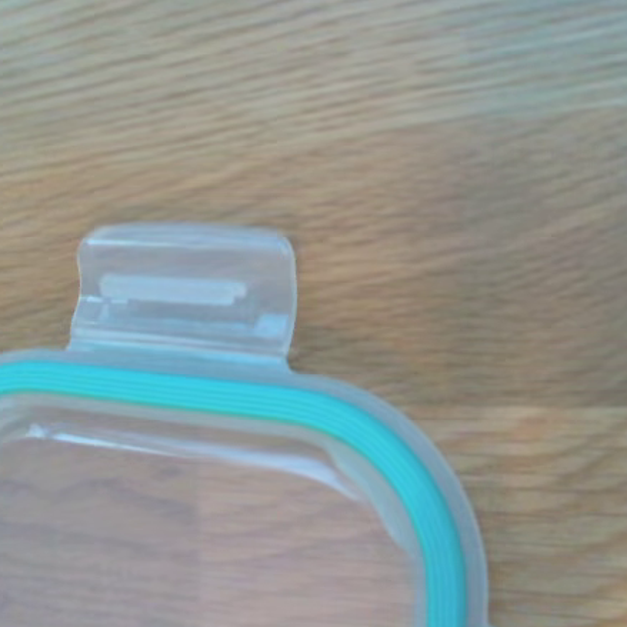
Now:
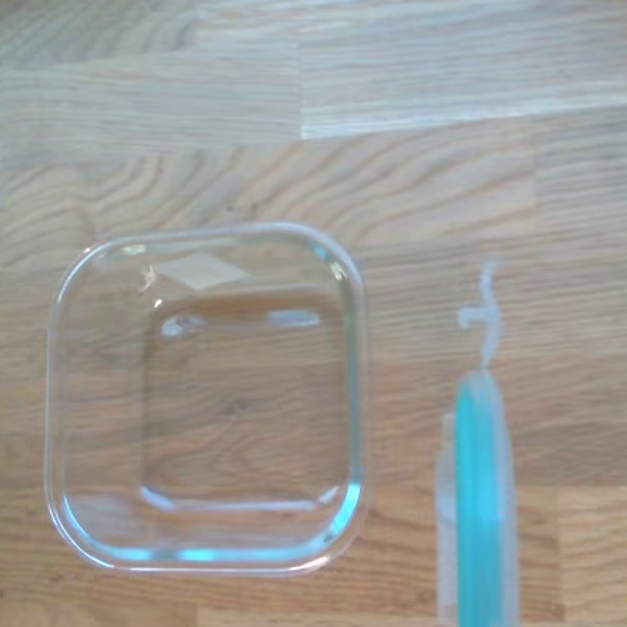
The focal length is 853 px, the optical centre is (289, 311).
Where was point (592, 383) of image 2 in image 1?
[268, 209]
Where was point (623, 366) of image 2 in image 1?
[324, 170]
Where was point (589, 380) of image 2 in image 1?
[263, 203]
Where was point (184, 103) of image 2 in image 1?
out of view
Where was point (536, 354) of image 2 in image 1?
[176, 159]
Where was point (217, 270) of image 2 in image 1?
out of view
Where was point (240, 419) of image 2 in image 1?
out of view
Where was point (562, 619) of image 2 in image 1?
out of view
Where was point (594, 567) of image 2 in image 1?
[261, 567]
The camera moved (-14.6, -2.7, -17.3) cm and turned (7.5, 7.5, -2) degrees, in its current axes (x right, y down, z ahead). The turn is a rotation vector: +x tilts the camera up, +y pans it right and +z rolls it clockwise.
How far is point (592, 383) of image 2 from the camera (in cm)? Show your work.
Same point in image 1: (268, 209)
Lens distortion: small
With the camera's turn undone = (268, 209) rotated by (-7.5, -7.5, 2) degrees = (157, 318)
Shift in x = 157 − 592 = -435 px
Pixels from centre = 157 − 289 = -132 px
Depth = (focal length × move right − pixels from centre × move ahead) ÷ shift = (853 × (-14.6) − (-132) × (-17.3)) ÷ (-435) = (-12453.8 − 2283.6) ÷ (-435) = -14737.4 ÷ (-435) = 33.9 cm
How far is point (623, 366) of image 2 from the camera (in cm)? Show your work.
Same point in image 1: (324, 170)
Lens distortion: small
With the camera's turn undone = (324, 170) rotated by (-7.5, -7.5, 2) degrees = (215, 282)
Shift in x = 215 − 623 = -408 px
Pixels from centre = 215 − 289 = -74 px
Depth = (focal length × move right − pixels from centre × move ahead) ÷ shift = (853 × (-14.6) − (-74) × (-17.3)) ÷ (-408) = (-12453.8 − 1280.2) ÷ (-408) = -13734 ÷ (-408) = 33.7 cm
